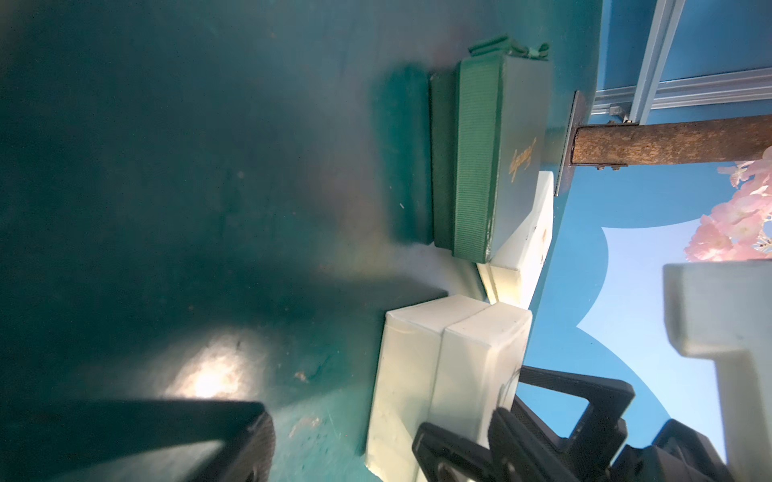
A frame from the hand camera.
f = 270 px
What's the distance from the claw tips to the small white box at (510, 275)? Approx. 14.1 centimetres.
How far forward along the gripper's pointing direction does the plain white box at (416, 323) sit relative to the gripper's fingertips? Approx. 3.6 centimetres.
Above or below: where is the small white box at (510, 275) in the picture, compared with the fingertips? Above.
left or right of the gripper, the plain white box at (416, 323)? Right.
